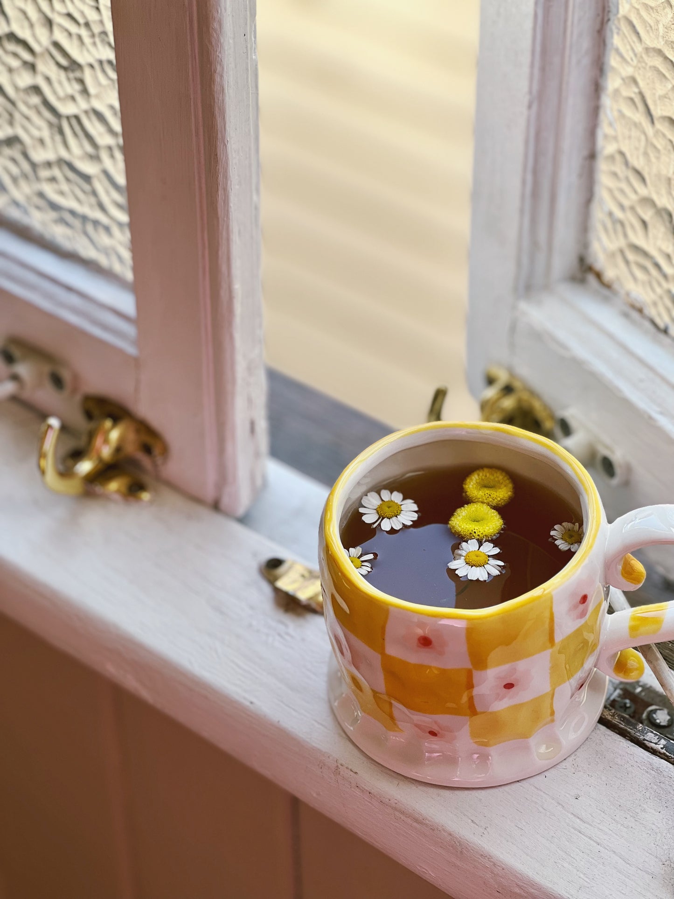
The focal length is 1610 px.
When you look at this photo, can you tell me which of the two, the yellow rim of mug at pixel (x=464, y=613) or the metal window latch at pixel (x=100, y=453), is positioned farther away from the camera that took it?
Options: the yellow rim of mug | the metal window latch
the metal window latch

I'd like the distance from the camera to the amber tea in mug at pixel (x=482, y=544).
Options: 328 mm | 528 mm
528 mm

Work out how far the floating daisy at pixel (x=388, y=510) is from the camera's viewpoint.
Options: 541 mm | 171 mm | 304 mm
541 mm

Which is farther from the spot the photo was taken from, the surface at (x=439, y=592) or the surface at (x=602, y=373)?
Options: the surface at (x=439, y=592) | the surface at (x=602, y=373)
the surface at (x=602, y=373)

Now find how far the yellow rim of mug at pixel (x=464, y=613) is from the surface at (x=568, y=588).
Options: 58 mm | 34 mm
34 mm

